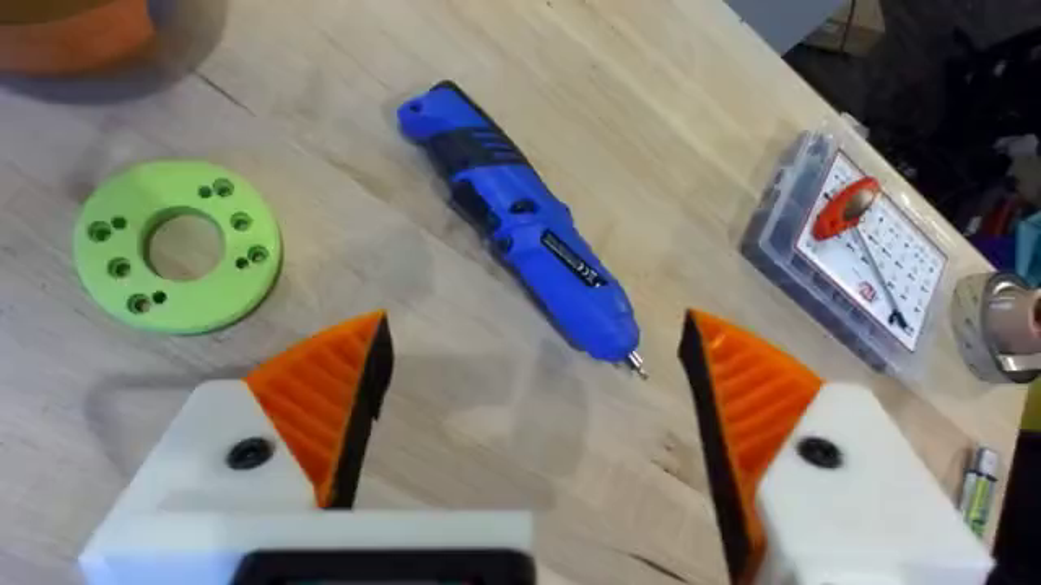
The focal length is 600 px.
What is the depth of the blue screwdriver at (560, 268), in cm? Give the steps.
True size: about 22.1 cm
Endpoints: (417, 96), (641, 364)
Apparent size = sqrt((641 - 417)^2 + (364 - 96)^2) = 349 px
Distance = focal length * true size / apparent size = 600 * 22.1 / 349 = 38.0 cm
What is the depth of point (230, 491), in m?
0.106
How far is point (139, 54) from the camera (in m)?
0.307
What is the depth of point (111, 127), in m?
0.307
